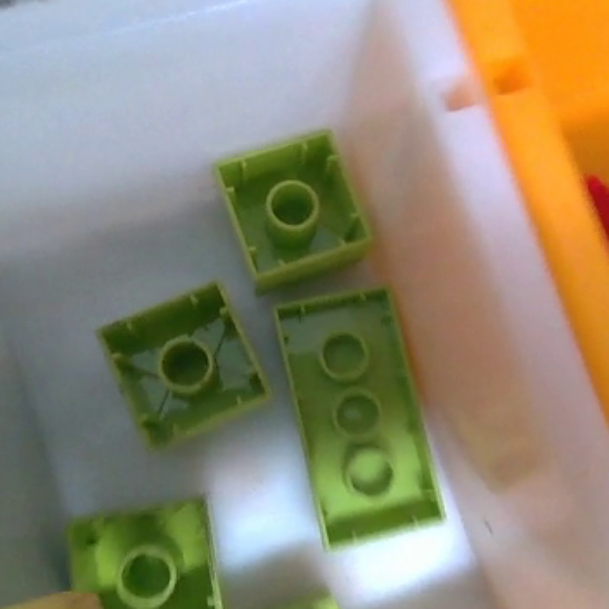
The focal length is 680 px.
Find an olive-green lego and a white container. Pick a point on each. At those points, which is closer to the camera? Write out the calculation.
Olive-green lego: pixel (362, 431), depth: about 17.5 cm
White container: pixel (9, 185), depth: about 14.3 cm
Compare the depths: 14.3 < 17.5
Closer: white container
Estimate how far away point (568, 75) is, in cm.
18.6
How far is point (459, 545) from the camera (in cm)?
18.5
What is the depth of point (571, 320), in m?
0.116
